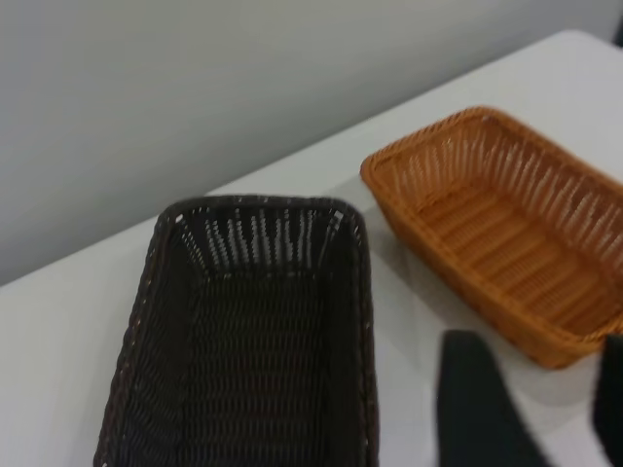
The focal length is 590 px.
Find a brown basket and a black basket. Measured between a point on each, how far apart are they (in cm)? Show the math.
Brown basket: at (518, 224), depth ≈ 68.5 cm
Black basket: at (245, 364), depth ≈ 57.1 cm
Offset across the image ≈ 32.8 cm
Depth offset = 68.5 − 57.1 = 11.4 cm
Straight-line distance = √(offset across the image² + depth offset²) = √(32.8² + 11.4²) = 34.7 cm
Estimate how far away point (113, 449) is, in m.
0.423
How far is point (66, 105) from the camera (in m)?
0.662
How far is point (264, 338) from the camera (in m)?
0.590
